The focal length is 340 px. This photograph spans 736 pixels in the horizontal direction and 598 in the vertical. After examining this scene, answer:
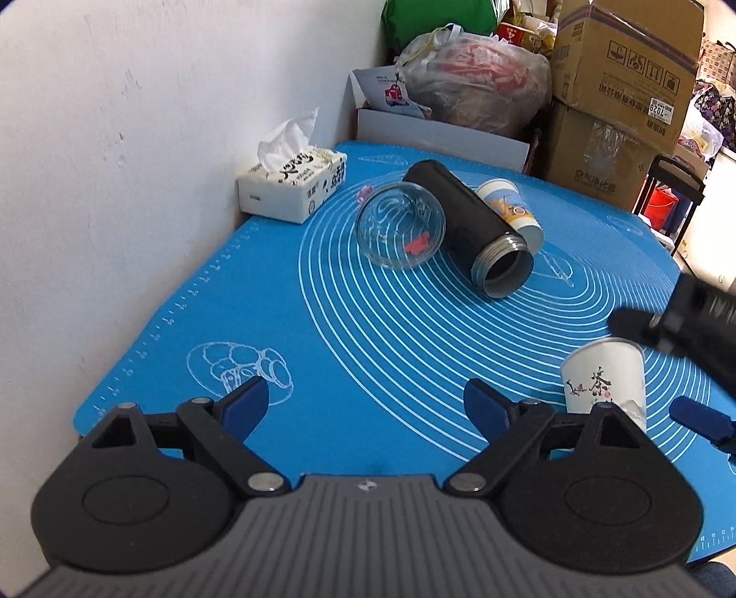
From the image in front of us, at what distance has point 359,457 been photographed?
0.18m

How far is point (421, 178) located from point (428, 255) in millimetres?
110

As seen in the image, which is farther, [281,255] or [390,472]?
[281,255]

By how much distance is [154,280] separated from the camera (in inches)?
10.41

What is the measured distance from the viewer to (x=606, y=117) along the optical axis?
1.491ft

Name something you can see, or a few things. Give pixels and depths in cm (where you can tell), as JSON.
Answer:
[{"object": "tissue box", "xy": [295, 186], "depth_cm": 34.0}, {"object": "blue mat", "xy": [322, 331], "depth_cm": 25.5}, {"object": "glass bowl", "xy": [400, 226]}]

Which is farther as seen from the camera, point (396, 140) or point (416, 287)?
point (396, 140)

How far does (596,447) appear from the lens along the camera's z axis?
0.06 m

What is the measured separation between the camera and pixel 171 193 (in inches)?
10.24

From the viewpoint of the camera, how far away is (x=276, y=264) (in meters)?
0.31

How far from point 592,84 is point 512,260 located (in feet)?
1.51

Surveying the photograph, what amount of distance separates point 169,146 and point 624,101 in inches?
27.63

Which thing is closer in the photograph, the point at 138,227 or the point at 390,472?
the point at 390,472

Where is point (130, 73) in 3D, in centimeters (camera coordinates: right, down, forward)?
(-17.6, -16.7, 16.4)

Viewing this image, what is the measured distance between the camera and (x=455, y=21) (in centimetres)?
56.5

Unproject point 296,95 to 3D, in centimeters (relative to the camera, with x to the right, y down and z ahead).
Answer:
(-10.4, -29.1, 41.8)

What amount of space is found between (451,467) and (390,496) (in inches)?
5.83

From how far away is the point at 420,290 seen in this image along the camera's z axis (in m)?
0.30
